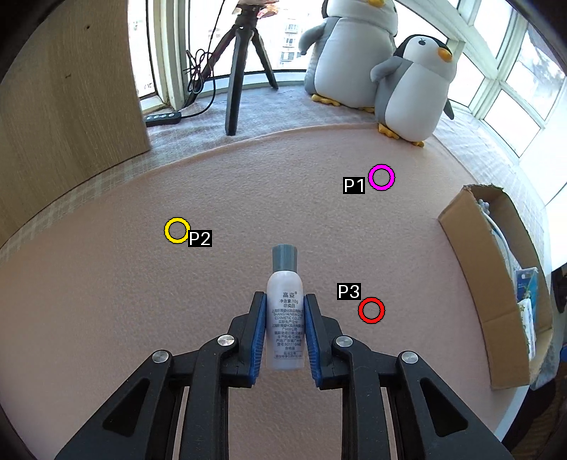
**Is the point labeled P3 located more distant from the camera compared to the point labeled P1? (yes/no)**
no

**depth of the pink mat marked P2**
18.1 cm

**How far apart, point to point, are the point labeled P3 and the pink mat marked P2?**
18.3 cm

